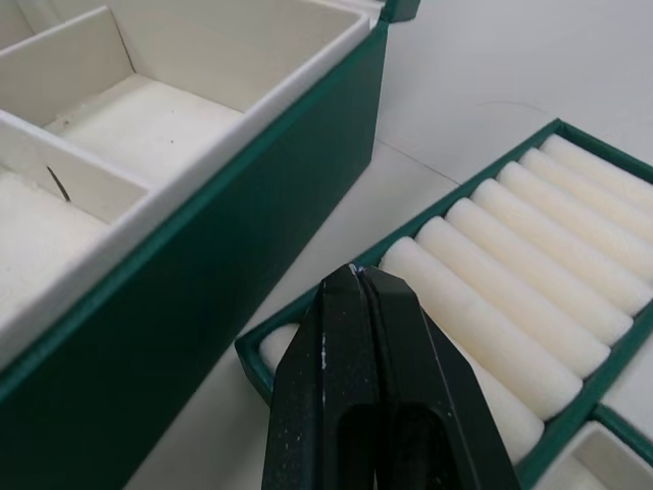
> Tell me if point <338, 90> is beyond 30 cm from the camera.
No
